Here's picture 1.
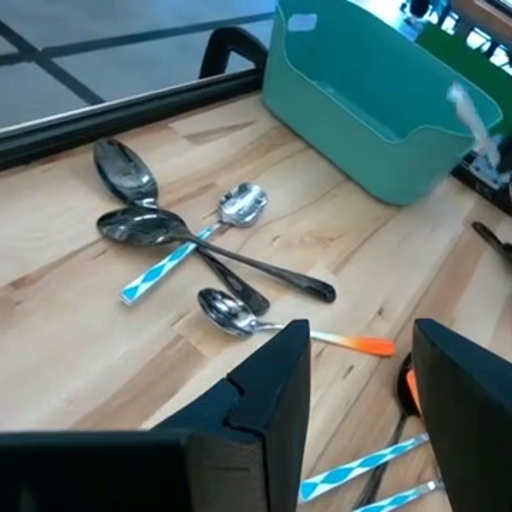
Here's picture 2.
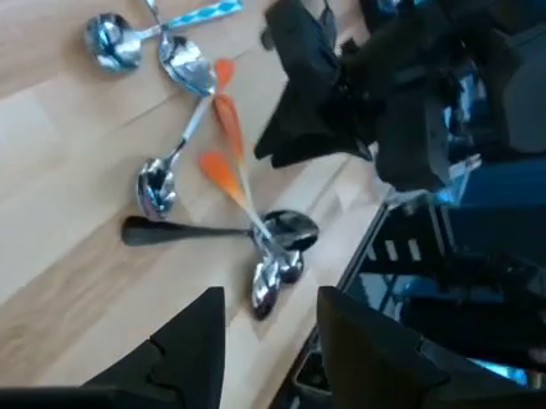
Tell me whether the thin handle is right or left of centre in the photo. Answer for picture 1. right
